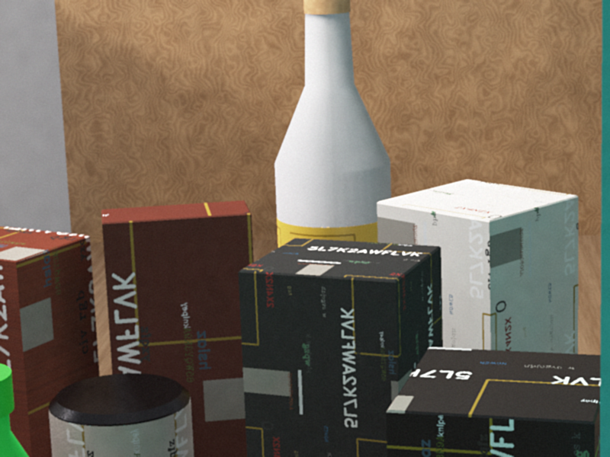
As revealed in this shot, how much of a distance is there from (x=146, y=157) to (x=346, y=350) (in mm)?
965

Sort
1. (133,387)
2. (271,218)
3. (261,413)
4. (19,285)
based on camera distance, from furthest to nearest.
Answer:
(271,218), (19,285), (133,387), (261,413)

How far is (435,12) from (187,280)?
72.2 cm

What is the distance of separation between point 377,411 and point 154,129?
966 mm

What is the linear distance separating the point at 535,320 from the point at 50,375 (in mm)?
285

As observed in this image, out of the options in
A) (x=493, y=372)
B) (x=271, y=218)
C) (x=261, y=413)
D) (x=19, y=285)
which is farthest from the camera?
(x=271, y=218)

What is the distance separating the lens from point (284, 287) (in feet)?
2.285

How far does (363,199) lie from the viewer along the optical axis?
1.013m

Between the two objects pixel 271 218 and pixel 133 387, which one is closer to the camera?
pixel 133 387

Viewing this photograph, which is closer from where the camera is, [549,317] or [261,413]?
[261,413]

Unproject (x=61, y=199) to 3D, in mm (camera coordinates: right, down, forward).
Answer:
(-611, -72, 3962)

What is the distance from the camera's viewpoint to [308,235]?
101.7cm

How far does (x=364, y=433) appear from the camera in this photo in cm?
69.8

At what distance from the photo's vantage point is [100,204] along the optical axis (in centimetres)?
164.7

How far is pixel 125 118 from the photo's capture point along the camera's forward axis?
5.327 feet

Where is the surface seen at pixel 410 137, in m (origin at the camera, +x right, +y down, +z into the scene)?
(0.107, -0.092, 1.600)

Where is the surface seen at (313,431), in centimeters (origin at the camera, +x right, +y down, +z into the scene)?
(0.4, 9.1, 70.7)

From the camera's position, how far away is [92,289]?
3.111 feet

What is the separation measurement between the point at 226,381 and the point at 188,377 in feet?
0.075

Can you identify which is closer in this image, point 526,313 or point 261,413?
point 261,413

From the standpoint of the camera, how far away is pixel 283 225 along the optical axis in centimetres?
103.2

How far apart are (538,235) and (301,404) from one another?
0.637ft

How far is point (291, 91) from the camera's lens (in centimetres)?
160.1
